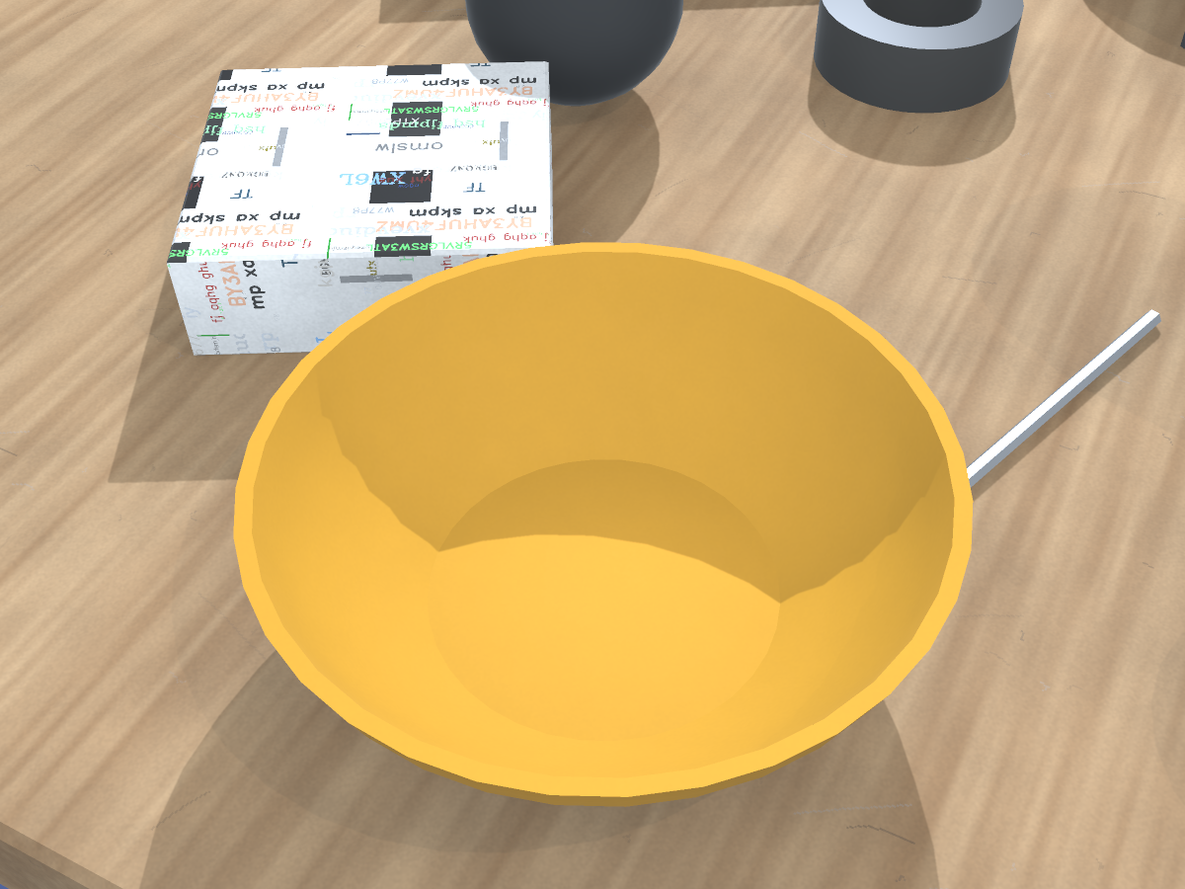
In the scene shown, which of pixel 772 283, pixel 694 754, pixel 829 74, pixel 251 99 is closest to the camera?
pixel 694 754

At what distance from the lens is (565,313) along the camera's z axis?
0.932 ft

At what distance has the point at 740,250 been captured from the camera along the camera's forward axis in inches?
13.26

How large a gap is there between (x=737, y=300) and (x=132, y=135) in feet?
0.610

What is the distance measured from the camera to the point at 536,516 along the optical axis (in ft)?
0.902

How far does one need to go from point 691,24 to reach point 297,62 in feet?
0.371

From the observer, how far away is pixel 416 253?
0.966ft

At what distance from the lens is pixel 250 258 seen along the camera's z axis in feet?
0.965

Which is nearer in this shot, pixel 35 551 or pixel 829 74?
pixel 35 551

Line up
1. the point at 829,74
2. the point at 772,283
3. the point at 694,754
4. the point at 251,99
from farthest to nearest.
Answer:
the point at 829,74, the point at 251,99, the point at 772,283, the point at 694,754

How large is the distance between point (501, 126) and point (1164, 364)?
0.515 ft

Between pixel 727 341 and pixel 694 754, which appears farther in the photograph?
pixel 727 341

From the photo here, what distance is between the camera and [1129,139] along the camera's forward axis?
0.366 m

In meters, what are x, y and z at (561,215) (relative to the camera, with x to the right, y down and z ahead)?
(-0.008, -0.056, 0.347)

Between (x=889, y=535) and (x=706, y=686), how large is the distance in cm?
4.2

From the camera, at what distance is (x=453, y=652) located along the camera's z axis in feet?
0.830

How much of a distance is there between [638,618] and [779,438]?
0.153 feet

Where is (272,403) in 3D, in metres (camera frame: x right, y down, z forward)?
(-0.057, -0.007, 0.251)

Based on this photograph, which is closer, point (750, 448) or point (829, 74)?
point (750, 448)

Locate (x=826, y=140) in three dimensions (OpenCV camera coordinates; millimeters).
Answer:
(61, -79, 367)

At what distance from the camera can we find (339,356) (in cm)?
26.2

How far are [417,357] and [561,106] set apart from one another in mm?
131

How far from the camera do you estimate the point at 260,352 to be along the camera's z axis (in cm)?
31.3
